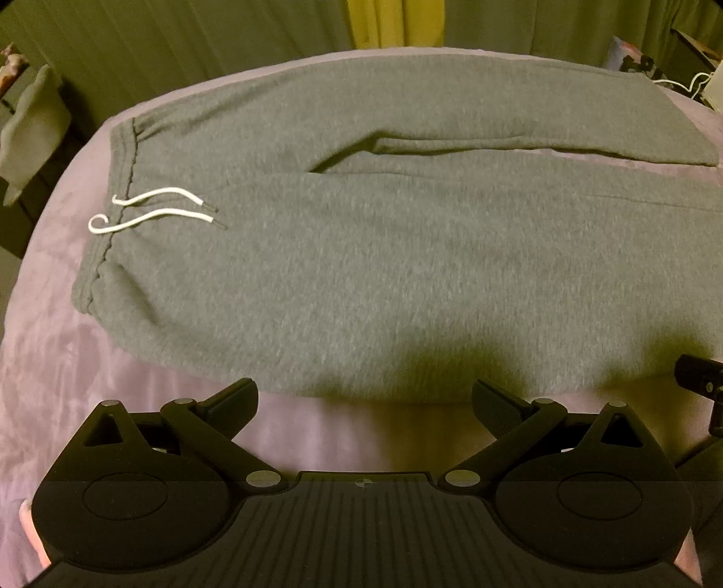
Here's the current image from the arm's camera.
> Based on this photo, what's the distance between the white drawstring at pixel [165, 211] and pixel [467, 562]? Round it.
41 centimetres.
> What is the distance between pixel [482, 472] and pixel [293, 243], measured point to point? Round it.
28 centimetres.
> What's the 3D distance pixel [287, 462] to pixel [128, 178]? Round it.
41 centimetres.
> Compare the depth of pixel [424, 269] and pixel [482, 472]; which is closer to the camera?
Pixel [482, 472].
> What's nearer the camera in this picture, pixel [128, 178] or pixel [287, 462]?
Pixel [287, 462].
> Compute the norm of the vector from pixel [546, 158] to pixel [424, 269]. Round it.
21 centimetres.
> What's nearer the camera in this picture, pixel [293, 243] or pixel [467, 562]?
Pixel [467, 562].
